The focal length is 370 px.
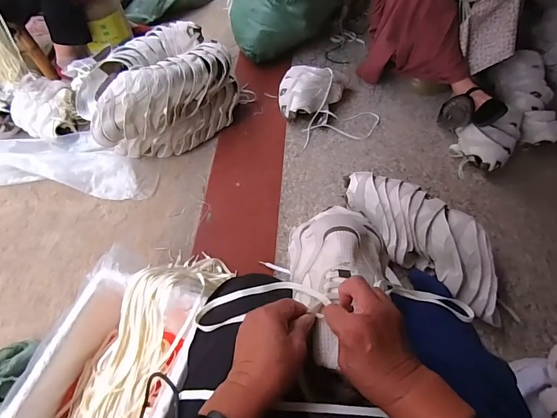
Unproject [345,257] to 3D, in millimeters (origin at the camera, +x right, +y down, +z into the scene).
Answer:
(87, 61, 479)

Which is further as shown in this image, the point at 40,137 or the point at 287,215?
the point at 40,137

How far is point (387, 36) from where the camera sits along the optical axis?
116.1 cm

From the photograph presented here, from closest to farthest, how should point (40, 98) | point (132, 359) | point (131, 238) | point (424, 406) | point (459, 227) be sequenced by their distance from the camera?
point (424, 406) → point (132, 359) → point (459, 227) → point (131, 238) → point (40, 98)

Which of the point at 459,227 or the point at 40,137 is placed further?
the point at 40,137

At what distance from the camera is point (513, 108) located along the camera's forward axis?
118.5 centimetres

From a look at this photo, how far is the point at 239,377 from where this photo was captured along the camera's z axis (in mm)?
363

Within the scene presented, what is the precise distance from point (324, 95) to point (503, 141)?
57.0cm

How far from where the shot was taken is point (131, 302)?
74.1 cm

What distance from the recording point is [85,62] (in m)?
1.25

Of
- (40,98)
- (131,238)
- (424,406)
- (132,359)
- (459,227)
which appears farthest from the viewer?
(40,98)

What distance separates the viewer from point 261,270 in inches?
37.17

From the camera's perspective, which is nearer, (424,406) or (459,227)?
(424,406)

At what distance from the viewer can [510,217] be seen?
3.571 feet

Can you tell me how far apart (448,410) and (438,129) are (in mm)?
1118

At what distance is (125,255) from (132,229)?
265 millimetres

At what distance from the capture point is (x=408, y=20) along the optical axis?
3.607 feet

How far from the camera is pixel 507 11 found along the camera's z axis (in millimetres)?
1060

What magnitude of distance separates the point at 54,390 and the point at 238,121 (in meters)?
0.84

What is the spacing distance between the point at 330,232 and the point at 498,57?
1.00m

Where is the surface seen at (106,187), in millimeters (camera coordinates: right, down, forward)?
(-502, -68, 1098)

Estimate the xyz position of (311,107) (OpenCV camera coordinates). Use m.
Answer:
(0.110, -0.336, 1.187)

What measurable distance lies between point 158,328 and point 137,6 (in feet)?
5.07
